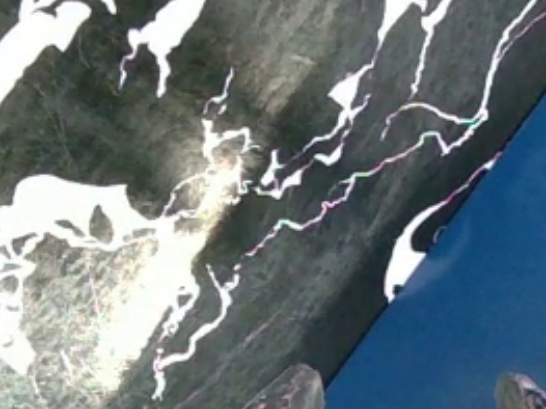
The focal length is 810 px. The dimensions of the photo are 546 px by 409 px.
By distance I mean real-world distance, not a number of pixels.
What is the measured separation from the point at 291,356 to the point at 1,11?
95 mm

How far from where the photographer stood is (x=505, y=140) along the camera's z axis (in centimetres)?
18.2

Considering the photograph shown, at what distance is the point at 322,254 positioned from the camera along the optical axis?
0.178m

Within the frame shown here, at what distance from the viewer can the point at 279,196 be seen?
167mm

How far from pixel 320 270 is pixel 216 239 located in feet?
0.087

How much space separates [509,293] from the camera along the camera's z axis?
0.555 ft

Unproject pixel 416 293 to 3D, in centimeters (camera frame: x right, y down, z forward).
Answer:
(3.4, 2.1, 18.7)

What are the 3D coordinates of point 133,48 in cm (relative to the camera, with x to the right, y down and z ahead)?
(-2.2, -2.5, 14.3)

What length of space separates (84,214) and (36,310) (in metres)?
0.021

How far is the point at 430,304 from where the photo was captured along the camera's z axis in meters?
0.183

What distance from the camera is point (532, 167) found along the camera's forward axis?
174 millimetres

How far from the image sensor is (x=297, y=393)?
0.412 feet

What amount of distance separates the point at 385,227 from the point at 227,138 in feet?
0.146

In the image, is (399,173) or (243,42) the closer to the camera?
(243,42)

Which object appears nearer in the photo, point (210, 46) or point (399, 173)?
point (210, 46)

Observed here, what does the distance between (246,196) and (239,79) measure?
2.4 cm

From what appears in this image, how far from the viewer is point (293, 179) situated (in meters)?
0.166

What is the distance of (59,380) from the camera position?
16.9 cm

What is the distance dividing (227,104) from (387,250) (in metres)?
0.054

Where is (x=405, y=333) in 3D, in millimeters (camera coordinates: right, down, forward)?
(31, 30, 185)
